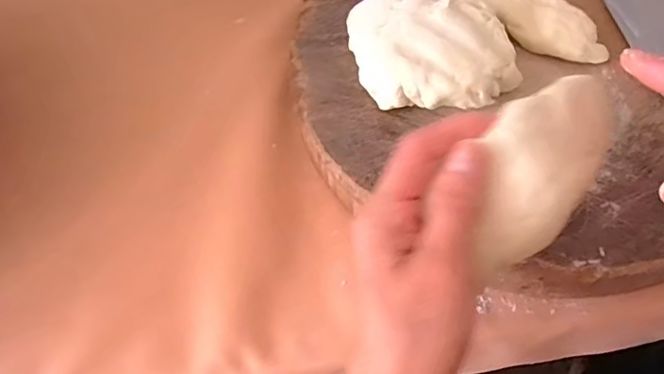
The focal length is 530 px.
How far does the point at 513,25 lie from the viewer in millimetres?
356

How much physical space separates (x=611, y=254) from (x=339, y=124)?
186 mm

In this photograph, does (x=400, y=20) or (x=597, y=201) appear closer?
(x=597, y=201)

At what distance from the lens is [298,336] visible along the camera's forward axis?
321 millimetres

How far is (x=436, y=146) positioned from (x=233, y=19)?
0.999 feet

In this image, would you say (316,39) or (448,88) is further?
(316,39)

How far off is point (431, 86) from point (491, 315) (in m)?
0.145

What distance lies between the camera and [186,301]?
1.091 ft

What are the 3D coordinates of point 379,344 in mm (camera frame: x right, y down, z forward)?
(20, 61, 209)

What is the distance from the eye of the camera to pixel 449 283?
20.2 centimetres

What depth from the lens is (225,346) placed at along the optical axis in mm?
320

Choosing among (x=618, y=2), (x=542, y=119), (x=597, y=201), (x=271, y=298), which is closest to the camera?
(x=542, y=119)

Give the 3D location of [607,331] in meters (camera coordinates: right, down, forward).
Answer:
(0.192, 0.101, 0.340)

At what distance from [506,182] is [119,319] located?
0.237 meters

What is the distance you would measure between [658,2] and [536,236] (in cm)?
27.3

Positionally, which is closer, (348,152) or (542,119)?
(542,119)

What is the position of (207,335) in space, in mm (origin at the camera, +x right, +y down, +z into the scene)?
(-66, 84, 325)

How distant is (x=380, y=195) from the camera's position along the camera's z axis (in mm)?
218

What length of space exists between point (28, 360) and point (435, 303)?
0.804ft

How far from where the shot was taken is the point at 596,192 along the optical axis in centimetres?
29.7

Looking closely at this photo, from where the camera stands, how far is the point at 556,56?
349 millimetres

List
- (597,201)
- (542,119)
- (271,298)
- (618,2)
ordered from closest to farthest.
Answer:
(542,119)
(597,201)
(271,298)
(618,2)

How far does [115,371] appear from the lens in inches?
12.79
